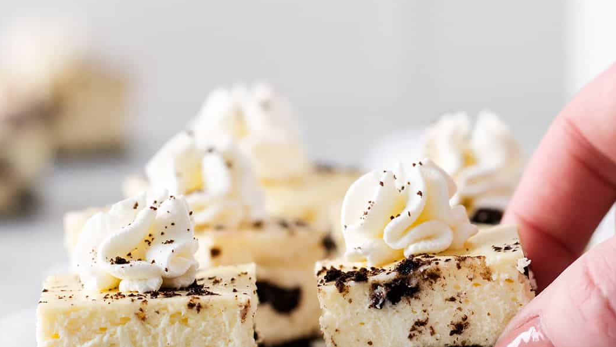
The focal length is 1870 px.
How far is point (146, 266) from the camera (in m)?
0.38
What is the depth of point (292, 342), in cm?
46.7
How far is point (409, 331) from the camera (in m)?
0.39
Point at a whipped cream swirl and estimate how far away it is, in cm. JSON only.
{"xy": [403, 215], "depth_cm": 39.1}
